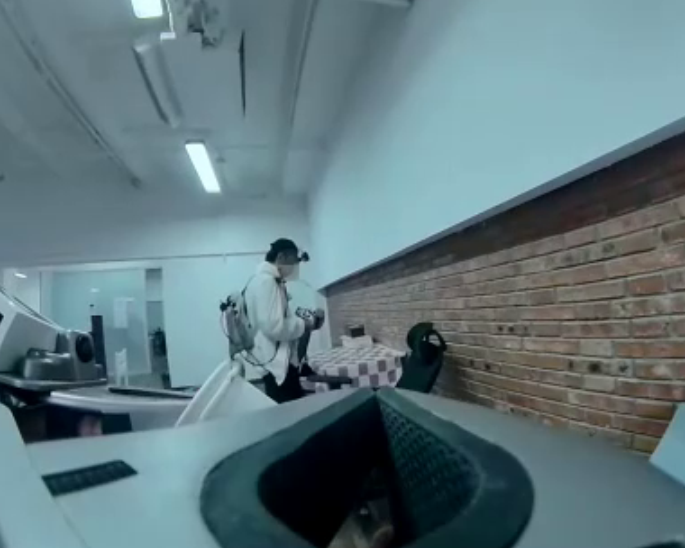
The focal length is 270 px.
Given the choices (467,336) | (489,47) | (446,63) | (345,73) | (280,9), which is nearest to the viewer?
(489,47)

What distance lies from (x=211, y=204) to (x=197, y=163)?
4.987 ft

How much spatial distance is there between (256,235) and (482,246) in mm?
3873

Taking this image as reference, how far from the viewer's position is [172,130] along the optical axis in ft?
9.002

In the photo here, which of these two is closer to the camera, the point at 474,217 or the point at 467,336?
the point at 474,217

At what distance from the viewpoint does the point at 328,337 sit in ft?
14.103

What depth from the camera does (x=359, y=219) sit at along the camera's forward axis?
2.172 m

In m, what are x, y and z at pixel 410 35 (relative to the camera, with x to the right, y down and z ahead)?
(0.340, -1.329, 1.161)

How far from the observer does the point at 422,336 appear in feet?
3.783

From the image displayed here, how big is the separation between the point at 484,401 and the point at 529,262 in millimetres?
711

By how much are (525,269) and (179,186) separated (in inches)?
190.69

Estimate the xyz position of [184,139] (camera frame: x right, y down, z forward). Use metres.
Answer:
(-1.976, -1.602, 2.931)

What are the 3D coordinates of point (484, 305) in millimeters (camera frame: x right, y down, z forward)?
(624, 148, 1106)

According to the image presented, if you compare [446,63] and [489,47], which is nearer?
[489,47]

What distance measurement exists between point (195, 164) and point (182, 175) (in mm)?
1188

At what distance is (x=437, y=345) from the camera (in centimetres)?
126.9

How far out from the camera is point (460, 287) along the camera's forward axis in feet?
4.128

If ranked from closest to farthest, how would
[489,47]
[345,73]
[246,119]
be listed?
[489,47]
[345,73]
[246,119]

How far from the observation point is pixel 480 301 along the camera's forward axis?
3.704ft

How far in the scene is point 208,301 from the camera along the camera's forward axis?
4074 millimetres

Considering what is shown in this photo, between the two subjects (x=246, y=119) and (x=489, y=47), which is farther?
(x=246, y=119)

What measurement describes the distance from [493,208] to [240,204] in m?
4.238

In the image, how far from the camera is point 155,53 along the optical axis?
4.271 ft
